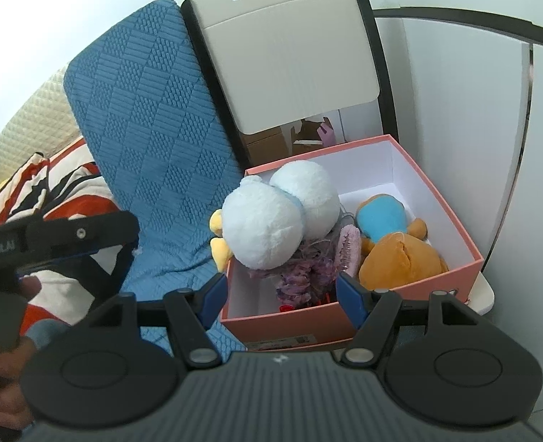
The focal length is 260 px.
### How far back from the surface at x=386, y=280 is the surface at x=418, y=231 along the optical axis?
Around 65 millimeters, I think.

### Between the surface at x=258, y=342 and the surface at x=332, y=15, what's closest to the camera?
It looks like the surface at x=258, y=342 is nearer.

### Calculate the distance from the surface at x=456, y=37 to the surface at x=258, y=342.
~553 millimeters

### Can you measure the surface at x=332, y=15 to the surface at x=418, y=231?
Straight line: 409 millimeters.

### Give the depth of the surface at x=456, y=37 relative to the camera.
I'd estimate 268 millimeters.

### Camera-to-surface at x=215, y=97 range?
Looks like 460 millimeters.

